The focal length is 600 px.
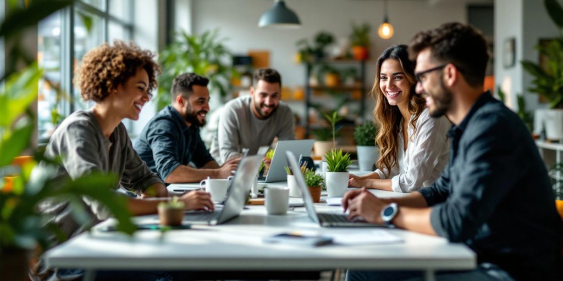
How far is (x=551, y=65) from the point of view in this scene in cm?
600

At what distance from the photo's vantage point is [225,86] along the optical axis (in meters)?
9.50

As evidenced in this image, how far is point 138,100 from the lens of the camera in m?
2.38

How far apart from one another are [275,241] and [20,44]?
2.42ft

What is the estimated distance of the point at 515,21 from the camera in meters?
7.88

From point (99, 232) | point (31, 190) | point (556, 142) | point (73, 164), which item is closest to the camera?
point (31, 190)

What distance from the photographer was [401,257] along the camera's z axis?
133 cm

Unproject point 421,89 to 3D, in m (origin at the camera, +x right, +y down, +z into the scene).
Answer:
(0.43, -0.16, 1.84)

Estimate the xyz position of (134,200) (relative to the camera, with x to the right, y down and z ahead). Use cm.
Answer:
(-47, 19, 192)

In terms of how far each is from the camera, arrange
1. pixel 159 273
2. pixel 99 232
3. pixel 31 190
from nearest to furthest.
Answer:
pixel 31 190 < pixel 99 232 < pixel 159 273

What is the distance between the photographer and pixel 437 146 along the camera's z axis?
8.56ft

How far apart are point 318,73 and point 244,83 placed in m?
1.20

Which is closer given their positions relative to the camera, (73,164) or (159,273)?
(73,164)

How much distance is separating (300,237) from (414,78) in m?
1.51

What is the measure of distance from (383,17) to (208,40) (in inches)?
127

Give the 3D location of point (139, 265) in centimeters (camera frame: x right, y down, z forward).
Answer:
(-31, 27, 132)

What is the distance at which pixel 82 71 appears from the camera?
7.67ft

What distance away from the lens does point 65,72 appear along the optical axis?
222 inches

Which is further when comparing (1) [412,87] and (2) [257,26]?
(2) [257,26]

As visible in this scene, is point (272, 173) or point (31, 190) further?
point (272, 173)

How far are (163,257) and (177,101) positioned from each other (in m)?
2.48

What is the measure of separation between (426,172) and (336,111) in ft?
4.77

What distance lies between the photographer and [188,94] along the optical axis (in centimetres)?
373
